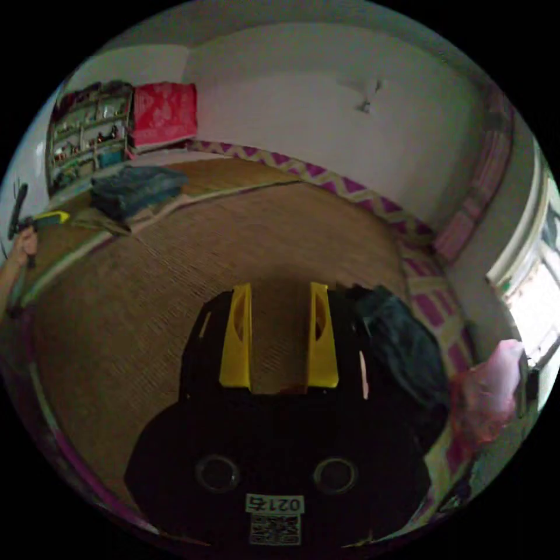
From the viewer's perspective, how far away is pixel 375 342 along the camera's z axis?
373 mm

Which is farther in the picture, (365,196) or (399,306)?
(365,196)

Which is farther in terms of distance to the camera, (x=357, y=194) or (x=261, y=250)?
(x=357, y=194)

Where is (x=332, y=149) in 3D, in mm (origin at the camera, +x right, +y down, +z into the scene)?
(799, -1895, 1767)

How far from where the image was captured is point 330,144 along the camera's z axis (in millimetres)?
1740

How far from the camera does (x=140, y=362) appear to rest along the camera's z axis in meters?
0.262

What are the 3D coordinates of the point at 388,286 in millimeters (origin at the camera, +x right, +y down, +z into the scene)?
(561, 10, 707)

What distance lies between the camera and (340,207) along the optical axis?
4.628ft

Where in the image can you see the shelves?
[87,140]

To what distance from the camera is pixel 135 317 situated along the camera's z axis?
32.2 cm

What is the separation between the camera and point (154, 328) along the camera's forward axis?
1.069 ft

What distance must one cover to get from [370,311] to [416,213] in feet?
7.791

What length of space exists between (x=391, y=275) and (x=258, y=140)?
2.852 meters

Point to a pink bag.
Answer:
[495,379]

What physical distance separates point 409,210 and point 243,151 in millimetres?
2844

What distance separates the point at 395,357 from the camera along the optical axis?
1.154 ft

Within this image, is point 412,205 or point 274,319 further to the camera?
point 412,205

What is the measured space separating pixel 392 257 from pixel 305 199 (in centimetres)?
82.8

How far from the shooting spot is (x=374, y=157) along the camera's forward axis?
1.568 m
